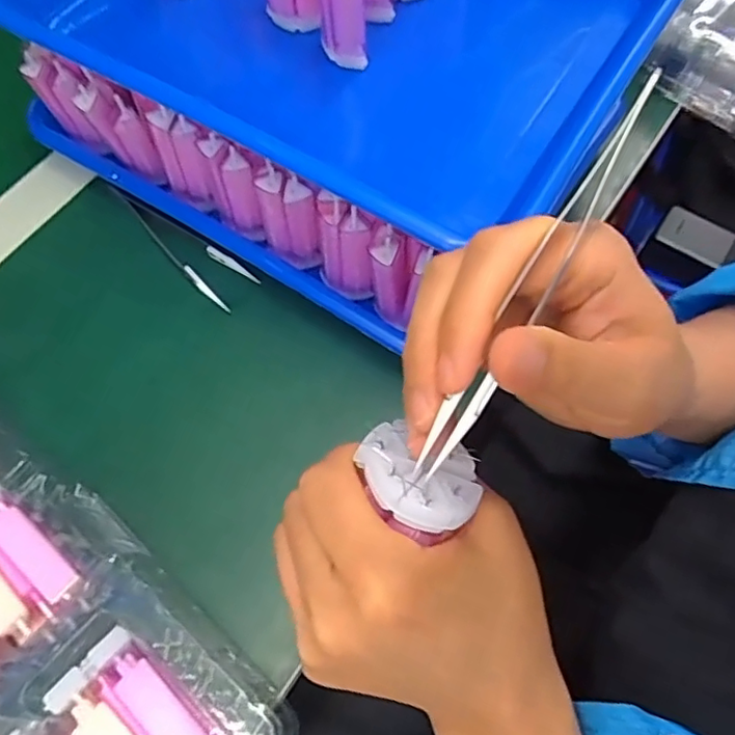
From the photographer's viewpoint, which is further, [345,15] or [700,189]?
[700,189]

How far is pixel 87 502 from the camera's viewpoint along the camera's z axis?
12.16 inches

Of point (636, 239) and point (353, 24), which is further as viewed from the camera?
point (636, 239)

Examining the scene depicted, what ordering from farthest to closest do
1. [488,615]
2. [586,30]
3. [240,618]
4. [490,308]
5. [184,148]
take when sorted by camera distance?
[586,30], [184,148], [240,618], [488,615], [490,308]

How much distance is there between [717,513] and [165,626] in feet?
0.760

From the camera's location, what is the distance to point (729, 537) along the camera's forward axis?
0.216 metres

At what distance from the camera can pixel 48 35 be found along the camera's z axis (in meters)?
0.323

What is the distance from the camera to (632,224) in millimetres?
729

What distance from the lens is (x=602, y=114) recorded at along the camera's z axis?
40.6 centimetres

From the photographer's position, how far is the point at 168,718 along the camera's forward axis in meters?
0.254

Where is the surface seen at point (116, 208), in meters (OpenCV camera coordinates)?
(-0.166, -0.106, 0.408)

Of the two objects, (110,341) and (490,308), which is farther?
(110,341)

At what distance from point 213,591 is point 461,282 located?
0.717 ft

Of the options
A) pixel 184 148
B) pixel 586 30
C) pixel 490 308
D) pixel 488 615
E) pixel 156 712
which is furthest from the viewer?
pixel 586 30

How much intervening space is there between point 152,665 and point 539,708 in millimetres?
159

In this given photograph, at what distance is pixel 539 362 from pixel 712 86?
363 mm

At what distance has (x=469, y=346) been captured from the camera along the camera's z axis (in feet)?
0.567

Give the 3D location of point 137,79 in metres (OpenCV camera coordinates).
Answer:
(-0.114, -0.143, 0.306)

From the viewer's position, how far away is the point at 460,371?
17.3 cm

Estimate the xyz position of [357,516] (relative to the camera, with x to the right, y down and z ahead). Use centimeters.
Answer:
(-0.3, 4.5, 18.8)

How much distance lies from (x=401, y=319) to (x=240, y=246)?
0.340ft

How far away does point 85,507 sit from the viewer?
0.305 m

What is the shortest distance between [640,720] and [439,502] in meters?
0.104
